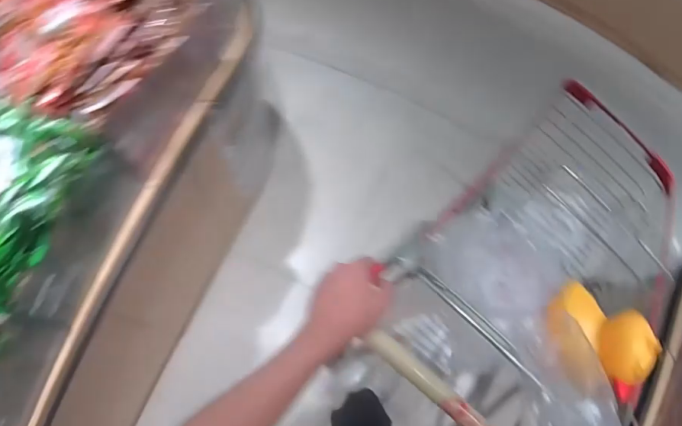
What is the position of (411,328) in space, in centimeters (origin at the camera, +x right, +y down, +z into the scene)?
(24.5, 38.1, 154.6)

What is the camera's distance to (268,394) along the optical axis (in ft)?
1.36

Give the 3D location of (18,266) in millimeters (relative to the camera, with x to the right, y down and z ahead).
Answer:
(-448, 61, 543)

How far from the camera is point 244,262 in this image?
144.8 cm

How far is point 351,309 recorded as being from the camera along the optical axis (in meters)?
0.51

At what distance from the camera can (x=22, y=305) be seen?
0.57 m

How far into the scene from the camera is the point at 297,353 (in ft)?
1.48

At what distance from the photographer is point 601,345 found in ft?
2.25

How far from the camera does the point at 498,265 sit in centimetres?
77.0

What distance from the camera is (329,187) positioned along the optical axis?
1.70 metres

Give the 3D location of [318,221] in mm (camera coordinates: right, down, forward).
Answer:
(-77, 30, 1609)

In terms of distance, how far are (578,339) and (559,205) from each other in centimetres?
65.0

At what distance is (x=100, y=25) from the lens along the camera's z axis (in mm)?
623
